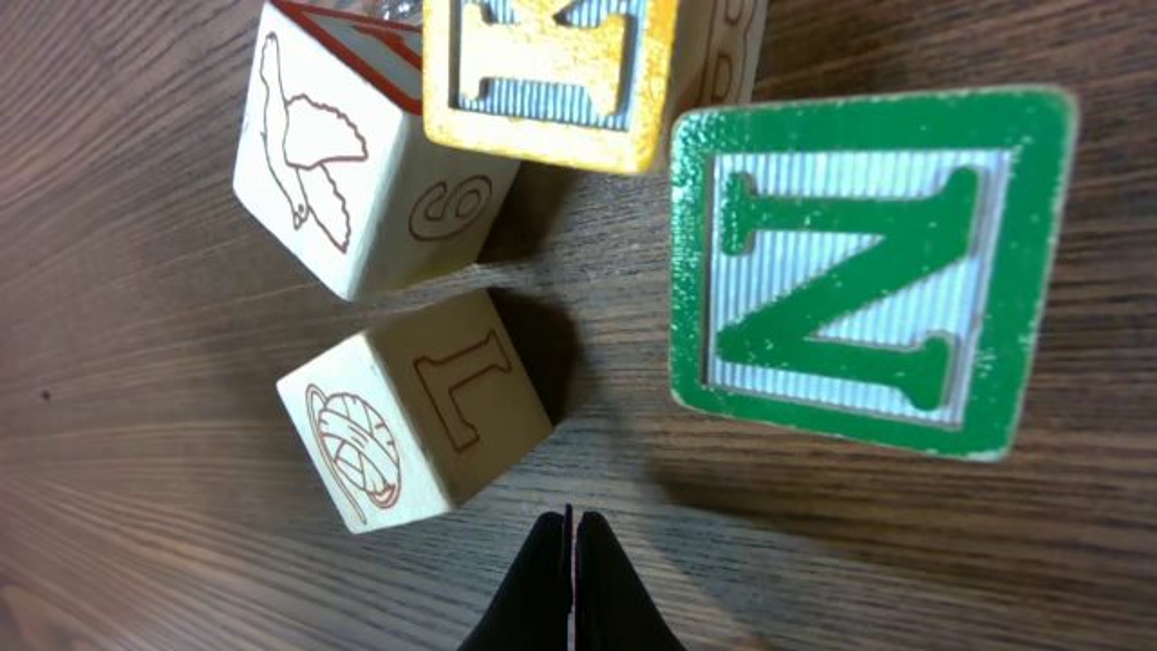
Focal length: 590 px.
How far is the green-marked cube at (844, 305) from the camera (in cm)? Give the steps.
Real span: about 2.9 cm
Edges: (822, 431), (882, 97)
Span in pixels = sqrt((882 - 822)^2 + (431 - 97)^2) = 339 px
Depth = focal length * real span / span in pixels = 590 * 2.9 / 339 = 5.0 cm
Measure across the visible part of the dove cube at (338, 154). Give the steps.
Real span: about 4.0 cm
Edges: (240, 136), (509, 185)
Span in pixels = sqrt((509 - 240)^2 + (185 - 136)^2) = 273 px
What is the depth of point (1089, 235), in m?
0.064
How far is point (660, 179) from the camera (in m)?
0.087
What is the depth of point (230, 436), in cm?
17.8
